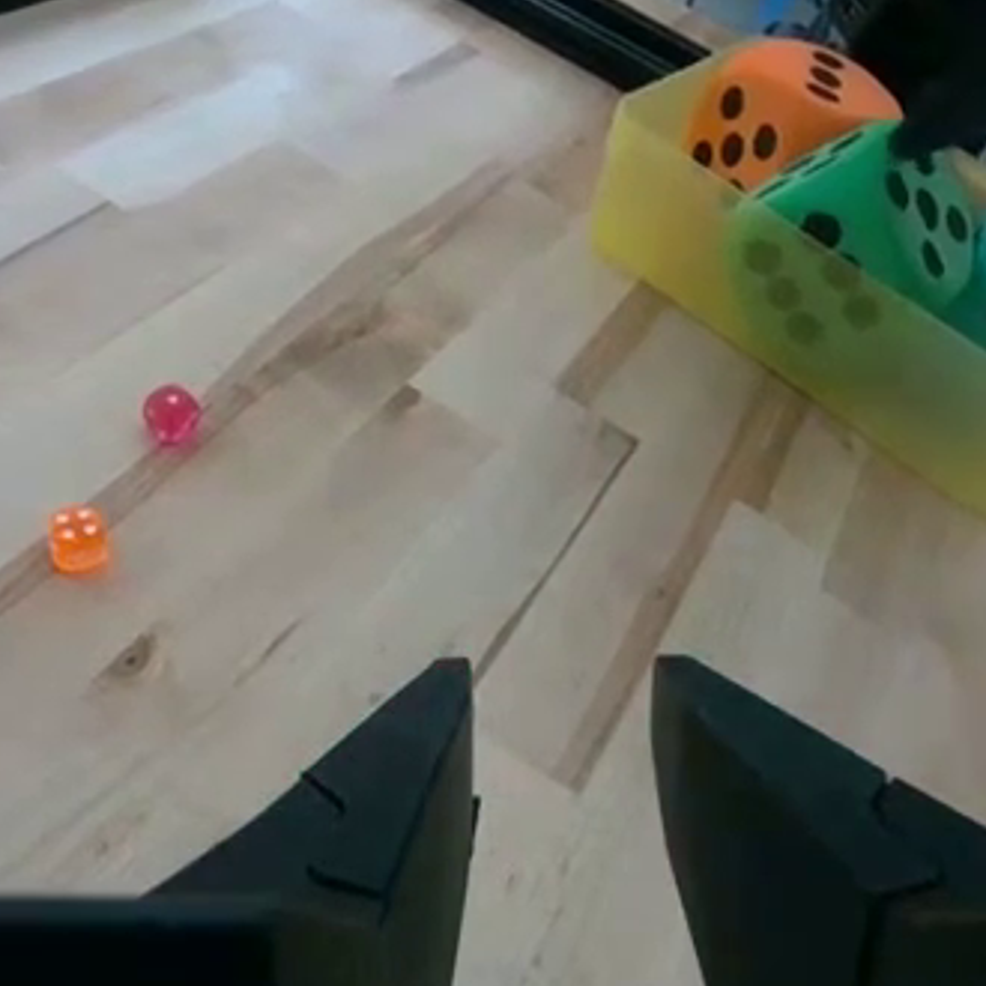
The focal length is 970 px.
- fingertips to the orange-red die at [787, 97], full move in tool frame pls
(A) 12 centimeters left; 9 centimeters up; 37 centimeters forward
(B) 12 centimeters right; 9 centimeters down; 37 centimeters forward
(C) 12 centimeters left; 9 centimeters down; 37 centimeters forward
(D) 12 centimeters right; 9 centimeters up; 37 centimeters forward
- D
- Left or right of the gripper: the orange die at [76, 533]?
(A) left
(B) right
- A
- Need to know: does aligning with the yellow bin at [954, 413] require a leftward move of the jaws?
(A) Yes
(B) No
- B
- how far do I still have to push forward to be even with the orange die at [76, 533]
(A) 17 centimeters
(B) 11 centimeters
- A
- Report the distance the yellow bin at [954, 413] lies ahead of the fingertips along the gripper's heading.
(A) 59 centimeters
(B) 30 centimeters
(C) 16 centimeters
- B
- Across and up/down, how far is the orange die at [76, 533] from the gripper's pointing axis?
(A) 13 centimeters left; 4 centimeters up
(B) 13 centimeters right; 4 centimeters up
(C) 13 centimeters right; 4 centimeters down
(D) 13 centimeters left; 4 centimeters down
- D
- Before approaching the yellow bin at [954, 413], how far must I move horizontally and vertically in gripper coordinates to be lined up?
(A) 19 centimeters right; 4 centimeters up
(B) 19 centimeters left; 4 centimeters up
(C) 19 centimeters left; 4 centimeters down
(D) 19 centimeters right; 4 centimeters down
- D
